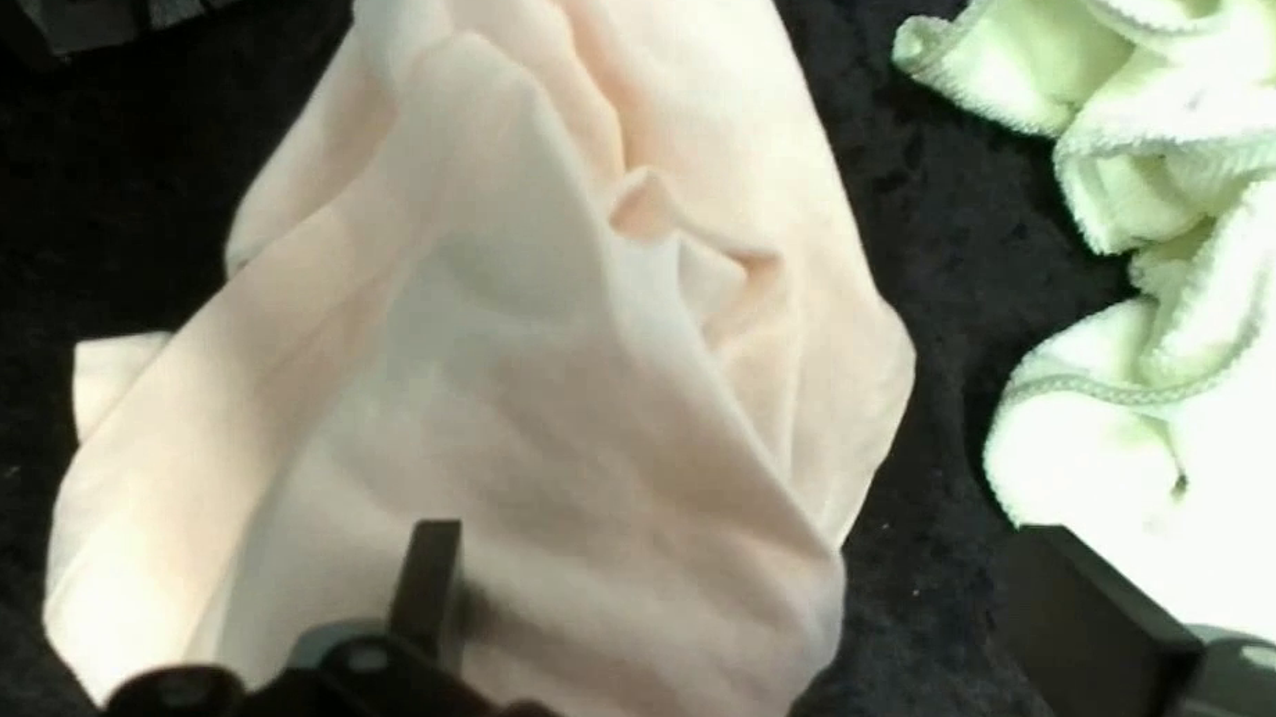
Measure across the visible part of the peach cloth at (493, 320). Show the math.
True span ≈ 15.4 cm
Edges: (227, 279), (911, 385)
Span in pixels = √((911 - 227)² + (385 - 279)²) = 692 px
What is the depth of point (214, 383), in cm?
21.3
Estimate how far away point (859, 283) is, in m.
0.224
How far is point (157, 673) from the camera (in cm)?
10.7
